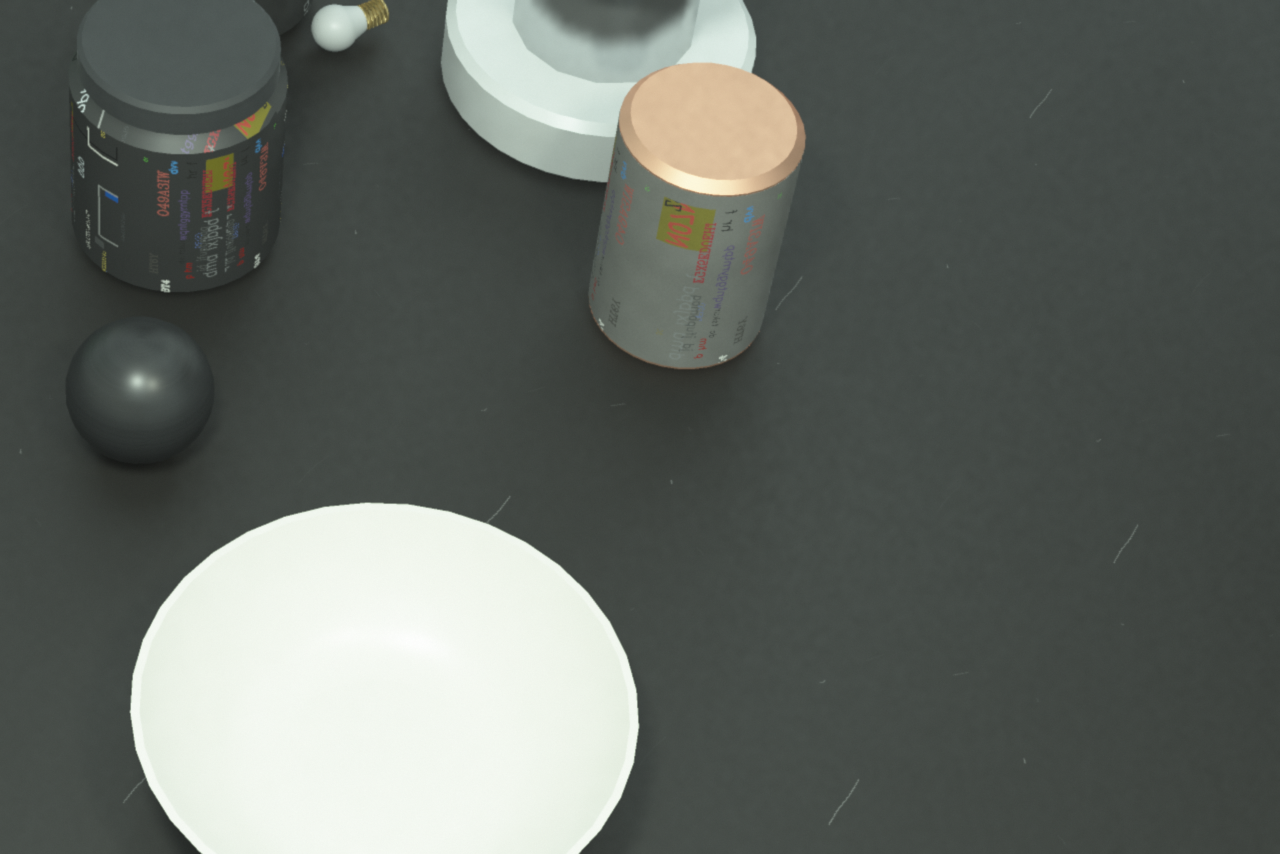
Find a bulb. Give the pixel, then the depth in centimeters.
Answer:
(346, 23), 129.5 centimeters

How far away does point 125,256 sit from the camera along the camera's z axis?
1.185 metres

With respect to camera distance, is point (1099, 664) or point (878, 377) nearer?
point (1099, 664)

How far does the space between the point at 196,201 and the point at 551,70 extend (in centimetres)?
18.7

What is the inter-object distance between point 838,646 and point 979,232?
24.2cm

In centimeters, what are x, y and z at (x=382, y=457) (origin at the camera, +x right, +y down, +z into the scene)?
(-10.2, 1.2, 116.3)

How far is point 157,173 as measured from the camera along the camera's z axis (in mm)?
1145

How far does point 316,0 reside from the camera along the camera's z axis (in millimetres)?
1329

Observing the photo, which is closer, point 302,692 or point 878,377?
point 302,692

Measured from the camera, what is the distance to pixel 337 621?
1.093 metres

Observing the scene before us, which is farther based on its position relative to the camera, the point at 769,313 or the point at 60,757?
the point at 769,313

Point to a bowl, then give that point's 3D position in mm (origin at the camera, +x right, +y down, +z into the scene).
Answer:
(383, 692), at (-95, 98, 1086)

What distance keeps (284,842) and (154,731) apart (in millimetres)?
61

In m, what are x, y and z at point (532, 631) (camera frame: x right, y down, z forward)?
(-0.040, 0.076, 1.087)

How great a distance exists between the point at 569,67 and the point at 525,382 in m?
0.153

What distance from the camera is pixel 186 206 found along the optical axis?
1160 mm

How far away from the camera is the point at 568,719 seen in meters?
1.069

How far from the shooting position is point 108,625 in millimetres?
1094

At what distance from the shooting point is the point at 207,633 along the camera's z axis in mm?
1063
